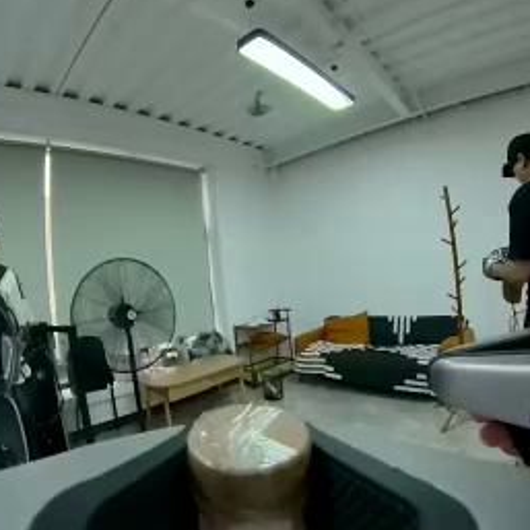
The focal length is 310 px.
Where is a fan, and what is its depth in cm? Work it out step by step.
Location: (122, 302)
Edge pixels: (105, 350), (173, 299)
Size in pixels = sqrt((173 - 105)^2 + (350 - 299)^2) = 85 px
True size: about 59.7 cm
Distance from the camera = focal length * true size / size in pixels = 310 * 59.7 / 85 = 217.7 cm
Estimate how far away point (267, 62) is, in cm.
165.8
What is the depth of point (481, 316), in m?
2.47
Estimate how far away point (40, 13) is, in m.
1.33
